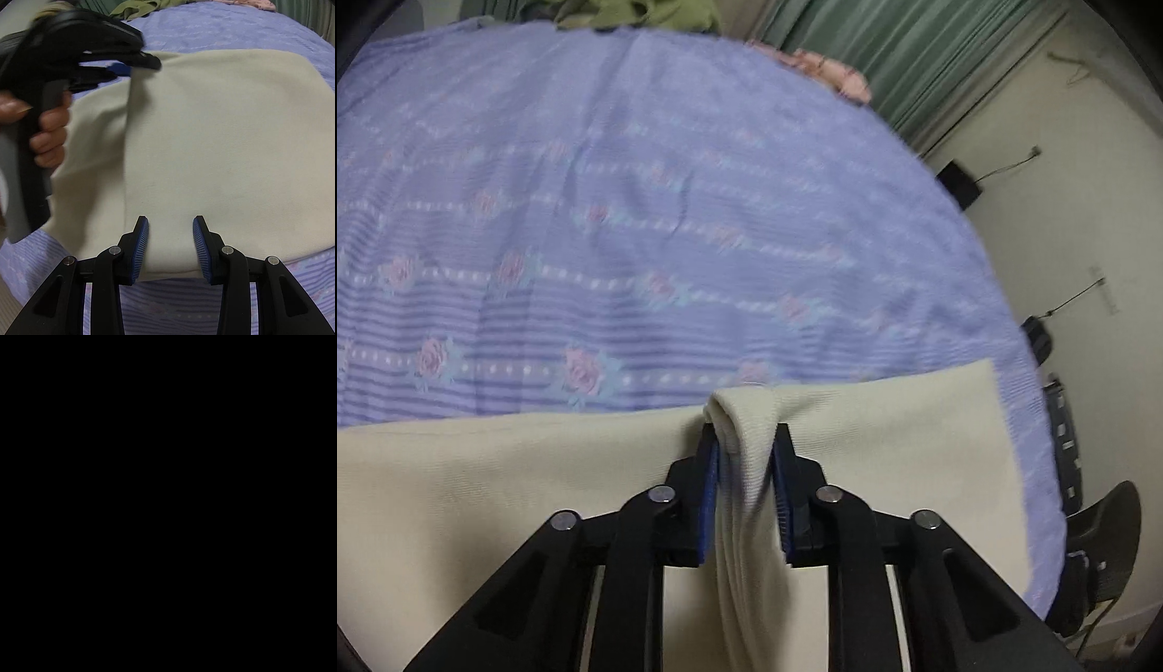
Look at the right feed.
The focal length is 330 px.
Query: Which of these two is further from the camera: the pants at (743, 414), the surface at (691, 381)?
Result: The surface at (691, 381).
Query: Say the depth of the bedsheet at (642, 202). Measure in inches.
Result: 7.6 inches.
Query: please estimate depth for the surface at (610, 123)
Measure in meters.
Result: 0.218 meters.
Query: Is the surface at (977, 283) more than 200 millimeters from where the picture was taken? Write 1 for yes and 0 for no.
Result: 1
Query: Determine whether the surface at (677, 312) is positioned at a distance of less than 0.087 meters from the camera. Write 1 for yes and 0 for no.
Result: 0
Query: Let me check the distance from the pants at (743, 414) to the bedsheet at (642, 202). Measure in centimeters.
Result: 16.3 centimeters.
